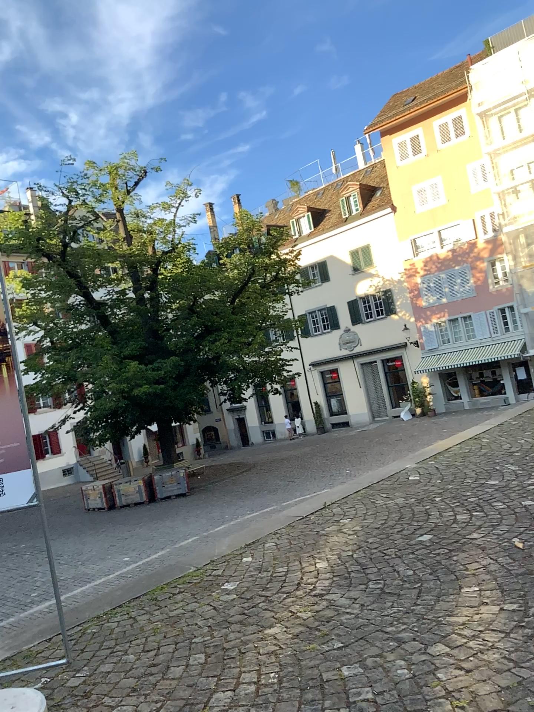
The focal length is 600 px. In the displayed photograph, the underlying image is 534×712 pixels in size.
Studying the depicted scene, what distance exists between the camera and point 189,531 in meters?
4.96

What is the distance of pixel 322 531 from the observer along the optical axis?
4.57 m

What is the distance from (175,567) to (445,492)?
7.43 ft

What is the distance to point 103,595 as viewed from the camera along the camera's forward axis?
3.68 meters

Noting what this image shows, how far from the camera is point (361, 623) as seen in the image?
2934 millimetres

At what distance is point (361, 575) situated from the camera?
3.56 meters

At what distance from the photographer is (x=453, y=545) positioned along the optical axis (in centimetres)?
377

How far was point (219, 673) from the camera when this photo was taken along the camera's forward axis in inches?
106

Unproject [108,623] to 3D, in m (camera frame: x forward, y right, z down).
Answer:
(3.50, -0.92, 1.61)

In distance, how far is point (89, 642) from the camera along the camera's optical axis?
3314mm

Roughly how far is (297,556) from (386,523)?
30.7 inches

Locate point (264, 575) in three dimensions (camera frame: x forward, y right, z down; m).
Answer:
(3.88, -0.01, 1.48)

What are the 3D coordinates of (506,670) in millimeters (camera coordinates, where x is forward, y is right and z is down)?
(2346, 948, 1268)

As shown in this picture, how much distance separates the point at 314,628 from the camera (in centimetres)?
297
